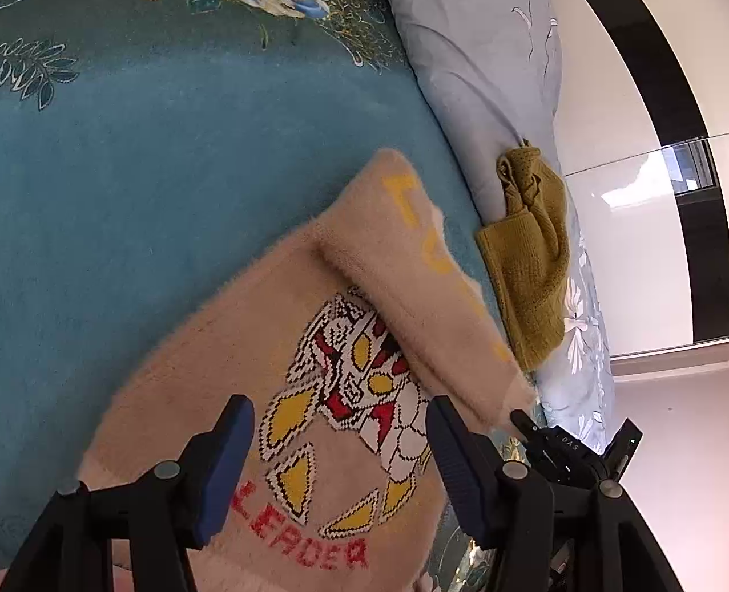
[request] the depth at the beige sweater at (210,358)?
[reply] approximately 0.204 m
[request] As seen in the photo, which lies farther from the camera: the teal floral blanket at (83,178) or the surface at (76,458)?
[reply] the teal floral blanket at (83,178)
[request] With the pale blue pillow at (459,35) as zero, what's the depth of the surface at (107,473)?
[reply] approximately -0.319 m
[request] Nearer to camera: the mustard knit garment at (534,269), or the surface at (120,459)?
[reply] the surface at (120,459)
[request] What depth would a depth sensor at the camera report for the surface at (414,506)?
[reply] approximately 0.301 m
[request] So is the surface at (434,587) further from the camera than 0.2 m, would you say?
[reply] yep
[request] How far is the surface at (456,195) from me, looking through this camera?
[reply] approximately 0.501 m
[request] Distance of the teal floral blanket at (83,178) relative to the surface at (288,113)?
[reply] approximately 0.197 m
